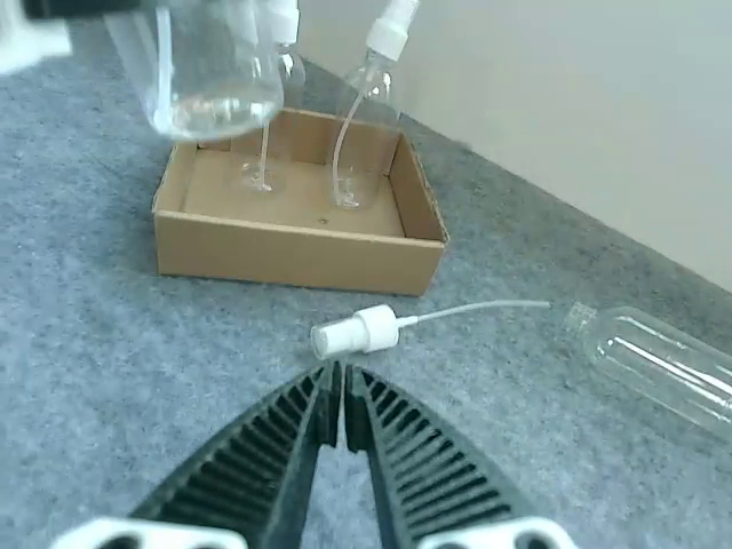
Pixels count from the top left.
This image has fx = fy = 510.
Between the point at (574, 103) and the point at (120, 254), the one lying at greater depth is the point at (574, 103).
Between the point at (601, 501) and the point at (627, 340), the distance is 12.7 cm.
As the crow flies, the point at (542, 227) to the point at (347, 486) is 28.2 cm.
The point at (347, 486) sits 21.2 cm from the camera.
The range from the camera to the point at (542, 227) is 41.8 cm.
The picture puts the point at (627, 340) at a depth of 33.0 cm.
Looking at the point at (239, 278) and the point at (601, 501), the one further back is the point at (239, 278).
